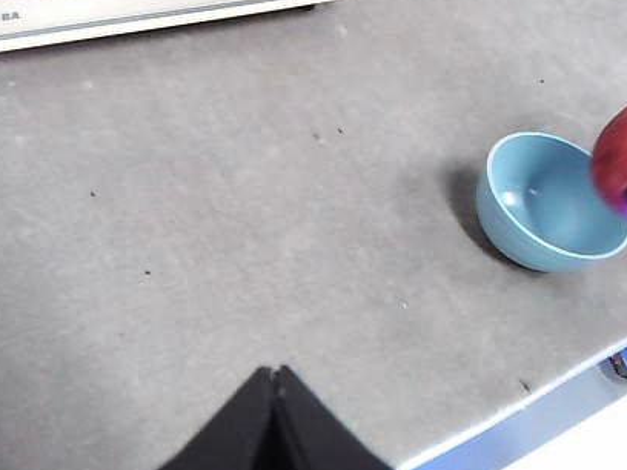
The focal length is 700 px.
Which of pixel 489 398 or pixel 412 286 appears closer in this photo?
pixel 489 398

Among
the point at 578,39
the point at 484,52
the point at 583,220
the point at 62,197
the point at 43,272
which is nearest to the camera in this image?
the point at 43,272

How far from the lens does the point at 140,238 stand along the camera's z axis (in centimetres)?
47.1

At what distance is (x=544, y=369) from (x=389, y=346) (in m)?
0.12

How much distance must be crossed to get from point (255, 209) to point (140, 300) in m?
0.12

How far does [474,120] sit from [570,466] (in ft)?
1.02

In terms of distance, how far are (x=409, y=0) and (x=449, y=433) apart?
450 millimetres

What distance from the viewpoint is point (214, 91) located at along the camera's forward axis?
0.57 metres

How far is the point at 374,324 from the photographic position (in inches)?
19.44

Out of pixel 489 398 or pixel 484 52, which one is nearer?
pixel 489 398

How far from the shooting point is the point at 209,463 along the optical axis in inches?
3.59

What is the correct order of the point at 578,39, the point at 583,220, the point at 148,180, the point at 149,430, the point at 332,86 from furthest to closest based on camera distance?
1. the point at 578,39
2. the point at 332,86
3. the point at 583,220
4. the point at 148,180
5. the point at 149,430

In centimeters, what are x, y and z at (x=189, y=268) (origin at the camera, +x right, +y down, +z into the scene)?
(-8.4, 2.3, 47.0)

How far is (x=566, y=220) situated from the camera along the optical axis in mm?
584

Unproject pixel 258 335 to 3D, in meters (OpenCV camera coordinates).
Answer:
(-0.036, 0.067, 0.459)

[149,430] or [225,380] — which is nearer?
[149,430]

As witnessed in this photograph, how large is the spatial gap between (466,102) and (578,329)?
0.23 m

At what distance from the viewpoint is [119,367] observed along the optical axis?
1.368 ft

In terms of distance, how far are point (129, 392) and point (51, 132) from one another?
0.20 m

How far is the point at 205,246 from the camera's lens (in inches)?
19.06

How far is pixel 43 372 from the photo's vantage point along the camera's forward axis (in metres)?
0.40

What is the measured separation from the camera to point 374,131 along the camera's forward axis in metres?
0.60

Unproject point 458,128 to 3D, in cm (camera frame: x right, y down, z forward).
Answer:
(13.0, -9.6, 63.7)
